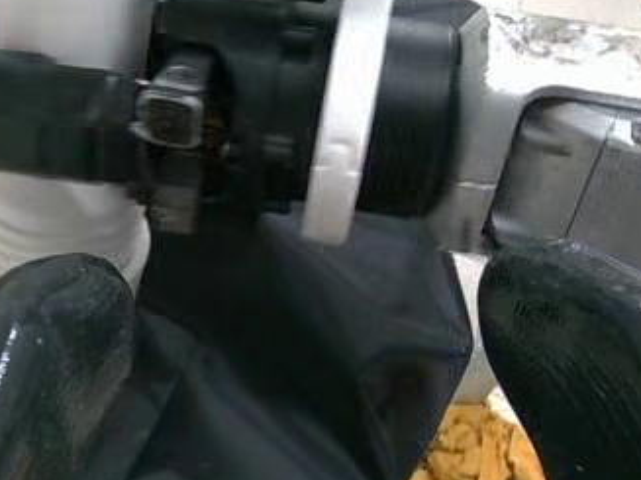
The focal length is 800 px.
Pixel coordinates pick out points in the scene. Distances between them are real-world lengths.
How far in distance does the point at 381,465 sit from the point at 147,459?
64 millimetres

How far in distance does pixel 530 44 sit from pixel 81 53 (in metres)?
0.095

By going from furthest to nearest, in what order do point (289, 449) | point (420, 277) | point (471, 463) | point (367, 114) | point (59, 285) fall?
point (471, 463) → point (420, 277) → point (289, 449) → point (367, 114) → point (59, 285)

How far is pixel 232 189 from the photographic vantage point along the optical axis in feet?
0.572

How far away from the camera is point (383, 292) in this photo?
25.9 cm

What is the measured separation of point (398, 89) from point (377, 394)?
0.328ft

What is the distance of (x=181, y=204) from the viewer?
17.1 cm

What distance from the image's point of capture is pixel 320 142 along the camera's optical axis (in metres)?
0.158

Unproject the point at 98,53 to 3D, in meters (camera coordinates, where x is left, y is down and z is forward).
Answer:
(0.045, -0.038, 0.159)

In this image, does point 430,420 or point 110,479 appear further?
point 430,420

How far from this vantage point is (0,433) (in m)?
0.060

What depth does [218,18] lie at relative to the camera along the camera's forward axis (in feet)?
0.520

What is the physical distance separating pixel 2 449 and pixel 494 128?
13.0cm

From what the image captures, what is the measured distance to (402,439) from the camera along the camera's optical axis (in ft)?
0.766

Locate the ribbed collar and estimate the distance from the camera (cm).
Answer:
(42, 224), 17.6 cm

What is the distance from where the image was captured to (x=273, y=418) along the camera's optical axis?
0.212 m

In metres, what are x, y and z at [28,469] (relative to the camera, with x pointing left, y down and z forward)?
(0.024, 0.019, 0.065)

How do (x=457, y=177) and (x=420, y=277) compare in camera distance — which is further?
(x=420, y=277)
